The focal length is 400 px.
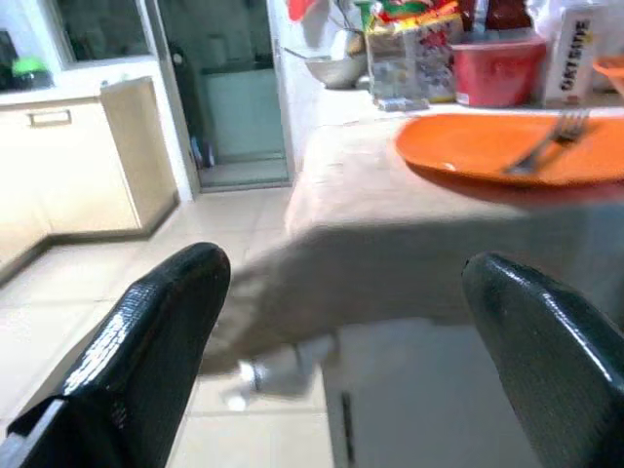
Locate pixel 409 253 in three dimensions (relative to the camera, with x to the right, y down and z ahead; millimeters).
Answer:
(64, 14, 271)

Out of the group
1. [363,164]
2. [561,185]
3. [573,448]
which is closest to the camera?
[573,448]

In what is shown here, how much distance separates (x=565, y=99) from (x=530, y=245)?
0.369 m

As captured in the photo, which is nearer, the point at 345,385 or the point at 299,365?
the point at 299,365

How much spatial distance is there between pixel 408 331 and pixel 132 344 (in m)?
0.270

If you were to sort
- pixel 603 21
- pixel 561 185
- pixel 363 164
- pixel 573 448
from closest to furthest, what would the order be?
pixel 573 448 → pixel 561 185 → pixel 363 164 → pixel 603 21

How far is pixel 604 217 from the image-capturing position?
262mm

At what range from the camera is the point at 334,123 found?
0.578 meters

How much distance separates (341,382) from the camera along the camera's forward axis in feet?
1.106

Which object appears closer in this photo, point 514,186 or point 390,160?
point 514,186

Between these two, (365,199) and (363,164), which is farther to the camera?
(363,164)

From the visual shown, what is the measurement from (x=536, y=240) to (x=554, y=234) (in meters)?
0.012

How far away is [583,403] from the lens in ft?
0.203

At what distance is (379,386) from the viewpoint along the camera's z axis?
34.9 cm

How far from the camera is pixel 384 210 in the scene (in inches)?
10.64

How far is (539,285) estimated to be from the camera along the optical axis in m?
0.076

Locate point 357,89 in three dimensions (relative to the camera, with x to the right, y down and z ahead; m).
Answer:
(0.090, -0.317, 0.866)

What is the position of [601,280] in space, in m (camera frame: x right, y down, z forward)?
(0.212, 0.035, 0.291)

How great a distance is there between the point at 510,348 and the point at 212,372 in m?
0.248

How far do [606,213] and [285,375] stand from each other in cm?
24.6

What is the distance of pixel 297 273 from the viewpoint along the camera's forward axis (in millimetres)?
272

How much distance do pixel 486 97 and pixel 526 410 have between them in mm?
573

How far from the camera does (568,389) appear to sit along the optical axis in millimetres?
65
